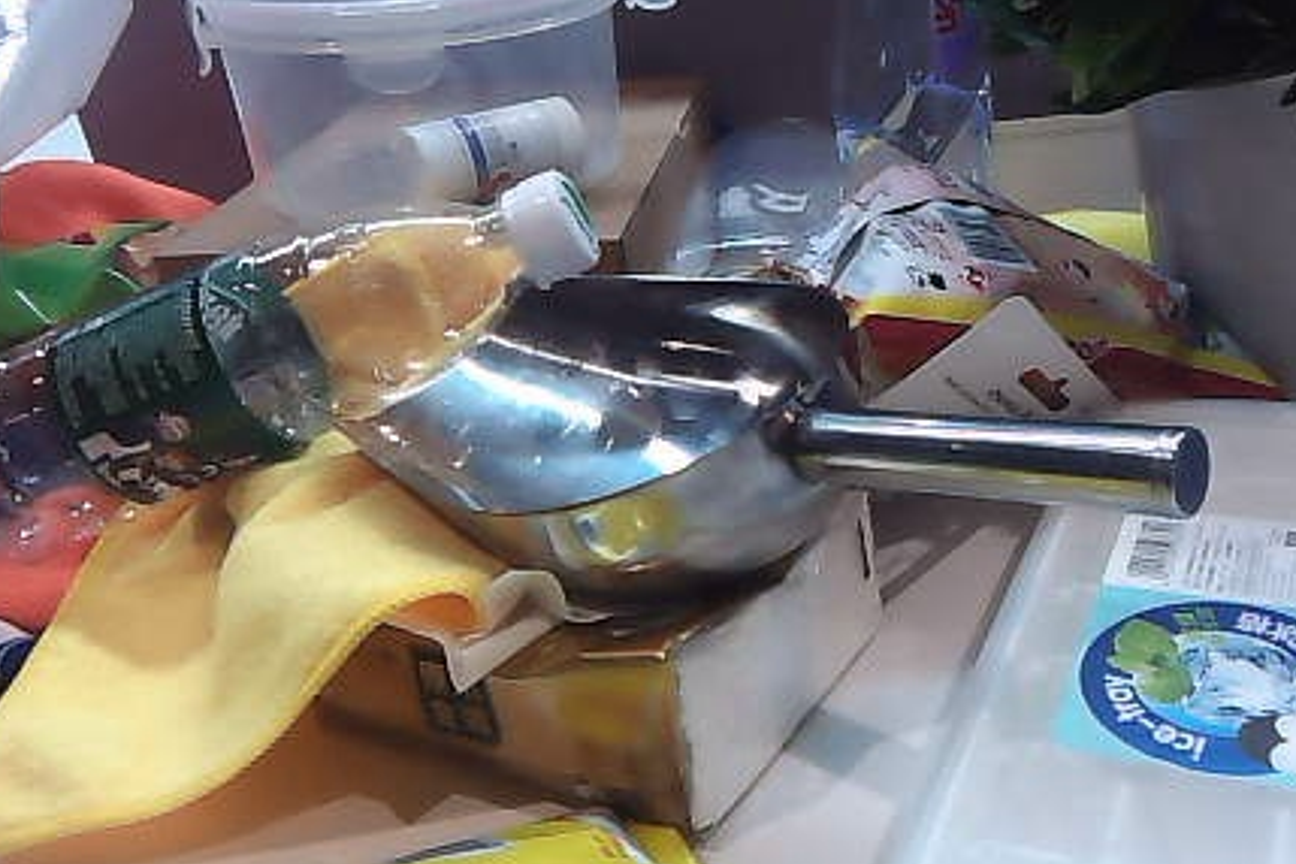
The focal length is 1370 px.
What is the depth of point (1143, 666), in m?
0.32
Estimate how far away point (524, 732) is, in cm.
34.1
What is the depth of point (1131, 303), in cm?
44.8
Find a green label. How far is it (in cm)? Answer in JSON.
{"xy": [155, 412], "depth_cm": 41.0}
